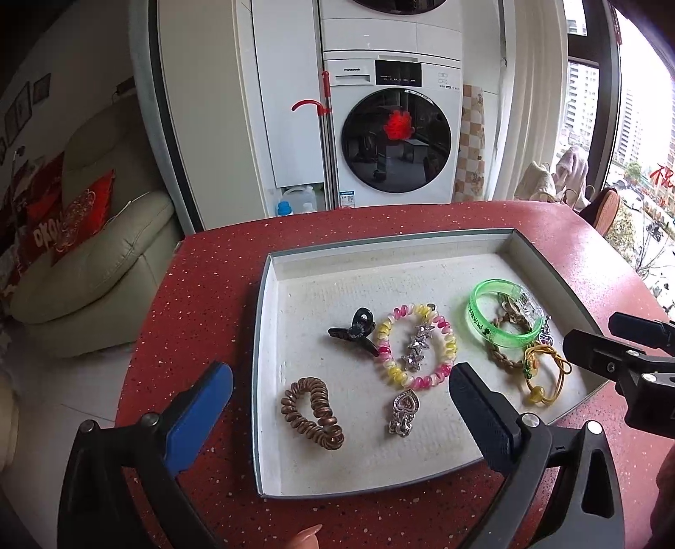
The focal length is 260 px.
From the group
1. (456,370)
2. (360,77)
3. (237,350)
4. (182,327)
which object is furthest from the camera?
(360,77)

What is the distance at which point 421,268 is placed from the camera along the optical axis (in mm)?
268

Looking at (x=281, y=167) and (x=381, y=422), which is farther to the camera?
(x=281, y=167)

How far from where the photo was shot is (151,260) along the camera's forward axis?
68.1 centimetres

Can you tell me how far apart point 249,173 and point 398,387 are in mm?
819

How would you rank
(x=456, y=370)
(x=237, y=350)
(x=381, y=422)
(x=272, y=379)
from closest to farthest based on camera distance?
1. (x=456, y=370)
2. (x=381, y=422)
3. (x=272, y=379)
4. (x=237, y=350)

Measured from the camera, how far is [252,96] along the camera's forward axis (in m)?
0.740

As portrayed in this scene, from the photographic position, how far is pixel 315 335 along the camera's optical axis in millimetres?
214

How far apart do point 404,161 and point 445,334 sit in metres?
1.062

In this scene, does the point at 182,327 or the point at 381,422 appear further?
the point at 182,327

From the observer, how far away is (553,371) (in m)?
0.157

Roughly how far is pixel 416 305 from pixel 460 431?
0.106 meters

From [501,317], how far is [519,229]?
0.699ft

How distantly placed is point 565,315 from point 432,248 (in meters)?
0.165

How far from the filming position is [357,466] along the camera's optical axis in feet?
0.434

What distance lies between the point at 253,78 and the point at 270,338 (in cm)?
103.7

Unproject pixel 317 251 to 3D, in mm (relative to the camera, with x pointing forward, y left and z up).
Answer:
(254, 20, 23)

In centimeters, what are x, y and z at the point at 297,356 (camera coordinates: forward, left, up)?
(20.0, 3.2, -6.5)

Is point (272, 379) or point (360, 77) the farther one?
point (360, 77)

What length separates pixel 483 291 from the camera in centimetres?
22.0

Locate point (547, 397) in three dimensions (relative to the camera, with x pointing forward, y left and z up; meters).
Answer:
(0.142, -0.169, -0.096)

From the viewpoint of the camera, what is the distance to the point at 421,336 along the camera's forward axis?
0.194 metres

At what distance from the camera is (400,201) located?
120.4 cm
